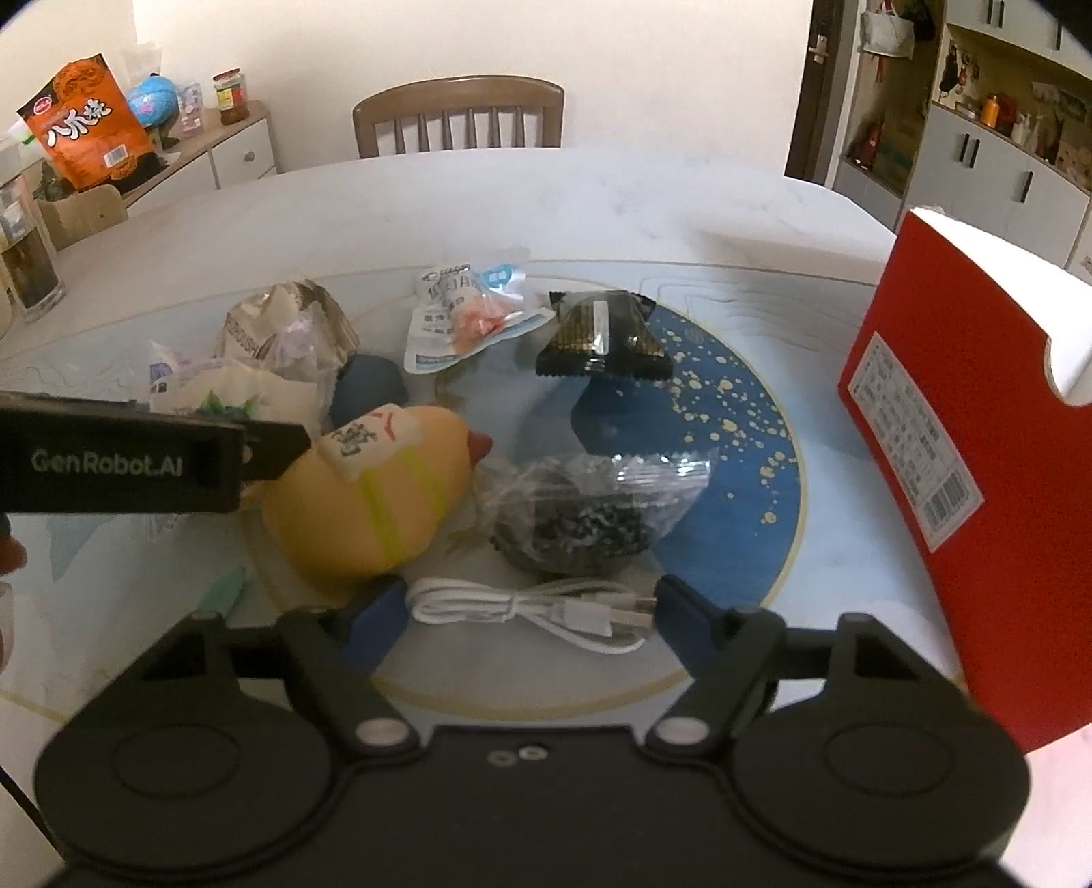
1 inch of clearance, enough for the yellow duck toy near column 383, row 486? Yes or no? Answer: no
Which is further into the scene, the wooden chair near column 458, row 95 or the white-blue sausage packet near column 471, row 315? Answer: wooden chair
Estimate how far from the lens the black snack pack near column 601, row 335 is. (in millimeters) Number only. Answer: 206
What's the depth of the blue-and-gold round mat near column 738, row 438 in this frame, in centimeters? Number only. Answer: 21.2
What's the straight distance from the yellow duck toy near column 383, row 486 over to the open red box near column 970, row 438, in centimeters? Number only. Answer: 21.0
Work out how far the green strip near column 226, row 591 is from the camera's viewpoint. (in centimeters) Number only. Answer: 15.7
